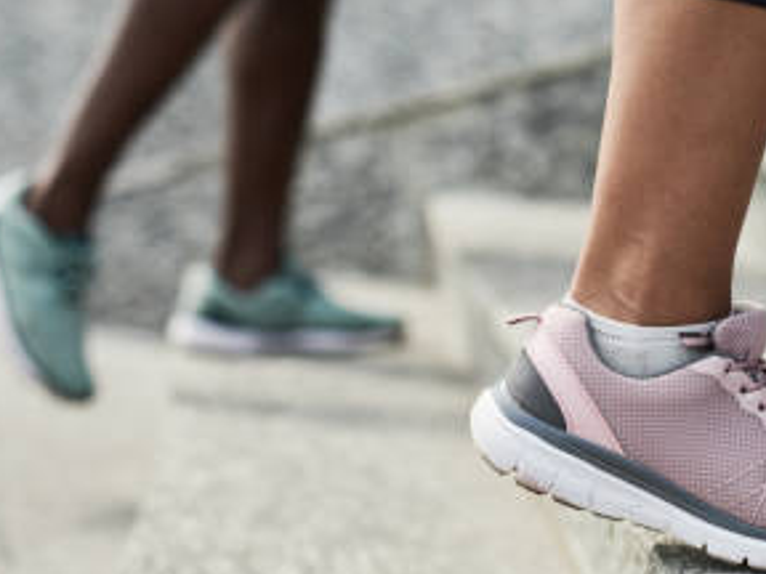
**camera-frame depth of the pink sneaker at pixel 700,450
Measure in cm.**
109.2 centimetres

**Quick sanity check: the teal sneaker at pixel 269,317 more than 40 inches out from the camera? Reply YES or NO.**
YES

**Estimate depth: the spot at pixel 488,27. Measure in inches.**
99.1 inches

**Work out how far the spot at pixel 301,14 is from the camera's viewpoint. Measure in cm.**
197.6 centimetres

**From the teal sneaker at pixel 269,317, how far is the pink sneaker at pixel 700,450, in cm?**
99.8 centimetres

